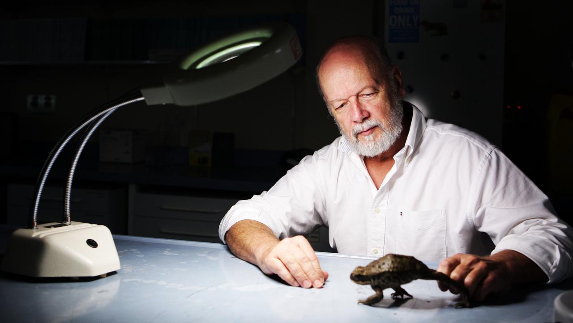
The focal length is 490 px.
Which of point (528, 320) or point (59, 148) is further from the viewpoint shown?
point (59, 148)

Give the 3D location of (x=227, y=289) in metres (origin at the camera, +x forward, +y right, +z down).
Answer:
(0.89, -0.11, 0.23)

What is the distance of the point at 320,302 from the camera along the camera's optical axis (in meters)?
0.82

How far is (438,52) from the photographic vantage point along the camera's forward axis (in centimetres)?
246

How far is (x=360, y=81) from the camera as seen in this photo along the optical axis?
4.54 feet

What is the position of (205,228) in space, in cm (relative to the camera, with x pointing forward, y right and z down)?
(250, -41, 34)

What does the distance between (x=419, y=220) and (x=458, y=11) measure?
1478 millimetres

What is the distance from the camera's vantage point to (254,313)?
76 cm

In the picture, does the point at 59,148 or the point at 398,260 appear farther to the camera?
the point at 59,148

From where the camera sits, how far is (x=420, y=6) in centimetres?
246

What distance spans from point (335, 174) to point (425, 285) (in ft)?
2.06

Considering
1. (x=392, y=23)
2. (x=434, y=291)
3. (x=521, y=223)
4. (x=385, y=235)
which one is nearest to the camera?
(x=434, y=291)

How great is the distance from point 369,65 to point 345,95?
0.12m

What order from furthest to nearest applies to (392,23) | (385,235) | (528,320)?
(392,23)
(385,235)
(528,320)

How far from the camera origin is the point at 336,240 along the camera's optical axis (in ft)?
4.92

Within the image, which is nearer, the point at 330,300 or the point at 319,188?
the point at 330,300

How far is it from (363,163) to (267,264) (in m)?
0.61

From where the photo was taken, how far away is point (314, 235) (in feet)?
8.14

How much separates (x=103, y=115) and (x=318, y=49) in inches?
88.2

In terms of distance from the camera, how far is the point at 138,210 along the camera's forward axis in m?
2.60

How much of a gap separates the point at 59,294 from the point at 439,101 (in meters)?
2.07

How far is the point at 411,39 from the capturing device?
249 cm

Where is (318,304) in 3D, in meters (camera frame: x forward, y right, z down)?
(0.81, 0.05, 0.24)
